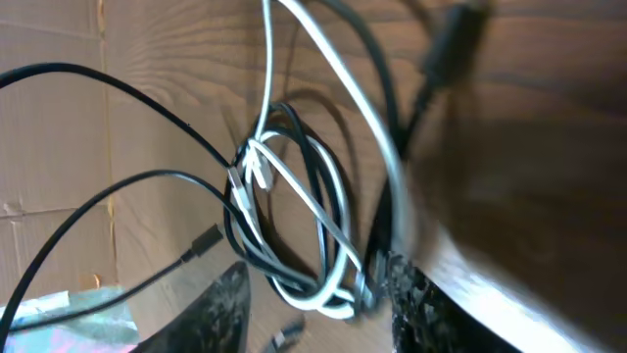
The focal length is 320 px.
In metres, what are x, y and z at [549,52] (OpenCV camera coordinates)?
(0.061, -0.031, 0.080)

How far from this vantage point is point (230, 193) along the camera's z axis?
0.221 meters

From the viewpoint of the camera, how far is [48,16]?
2.094 ft

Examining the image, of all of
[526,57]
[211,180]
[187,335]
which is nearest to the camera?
[187,335]

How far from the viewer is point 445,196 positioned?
0.345ft

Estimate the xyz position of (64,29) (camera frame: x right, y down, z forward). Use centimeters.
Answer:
(-51.6, -30.4, 65.9)

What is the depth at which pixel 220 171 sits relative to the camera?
0.246 metres

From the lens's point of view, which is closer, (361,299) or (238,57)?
(361,299)

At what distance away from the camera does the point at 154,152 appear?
1.344 feet

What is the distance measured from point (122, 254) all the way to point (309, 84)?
2.378 ft

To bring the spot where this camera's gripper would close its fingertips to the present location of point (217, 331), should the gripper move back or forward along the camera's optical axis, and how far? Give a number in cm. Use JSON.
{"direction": "back", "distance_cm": 2.6}

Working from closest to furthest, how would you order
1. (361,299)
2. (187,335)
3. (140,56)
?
(187,335) → (361,299) → (140,56)

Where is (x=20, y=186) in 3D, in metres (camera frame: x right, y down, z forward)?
(-0.612, 0.025, 0.663)

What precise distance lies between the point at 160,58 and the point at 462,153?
359 mm

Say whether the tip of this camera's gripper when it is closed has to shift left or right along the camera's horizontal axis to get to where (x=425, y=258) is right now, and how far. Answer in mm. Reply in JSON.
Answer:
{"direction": "right", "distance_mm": 41}

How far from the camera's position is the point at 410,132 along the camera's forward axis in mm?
113

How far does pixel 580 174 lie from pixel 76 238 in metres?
0.935

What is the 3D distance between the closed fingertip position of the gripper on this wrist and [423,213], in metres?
0.048

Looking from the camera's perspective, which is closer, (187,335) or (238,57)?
(187,335)

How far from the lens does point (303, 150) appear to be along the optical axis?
15.2 centimetres

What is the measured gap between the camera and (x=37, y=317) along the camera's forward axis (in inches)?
29.04

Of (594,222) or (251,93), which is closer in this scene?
(594,222)

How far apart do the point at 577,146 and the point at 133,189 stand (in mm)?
592

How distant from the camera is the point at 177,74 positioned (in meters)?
0.311

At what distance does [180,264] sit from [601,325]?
35.6 centimetres

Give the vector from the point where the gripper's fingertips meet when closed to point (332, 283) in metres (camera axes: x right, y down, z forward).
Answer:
(0.010, 0.014, 0.047)

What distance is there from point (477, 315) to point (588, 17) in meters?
0.086
